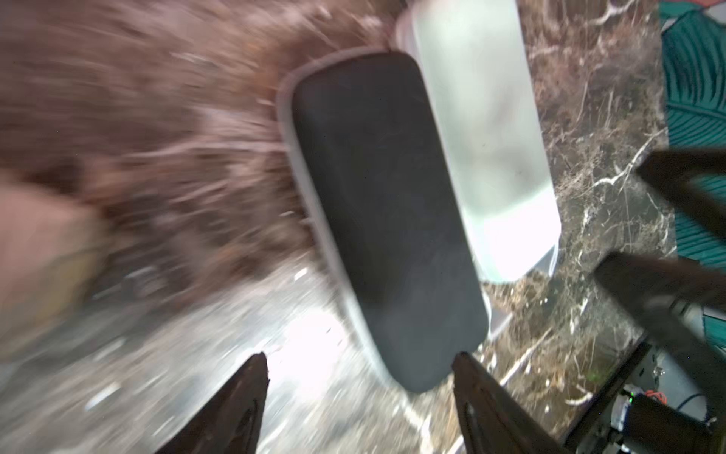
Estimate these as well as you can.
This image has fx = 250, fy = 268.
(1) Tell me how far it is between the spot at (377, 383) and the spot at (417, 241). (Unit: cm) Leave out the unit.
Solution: 10.9
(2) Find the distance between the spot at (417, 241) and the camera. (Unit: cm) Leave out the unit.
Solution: 13.1
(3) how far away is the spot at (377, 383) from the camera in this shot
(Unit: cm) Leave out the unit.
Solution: 17.8
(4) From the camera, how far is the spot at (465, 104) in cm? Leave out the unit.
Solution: 14.1
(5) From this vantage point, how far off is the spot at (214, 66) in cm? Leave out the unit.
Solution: 13.0
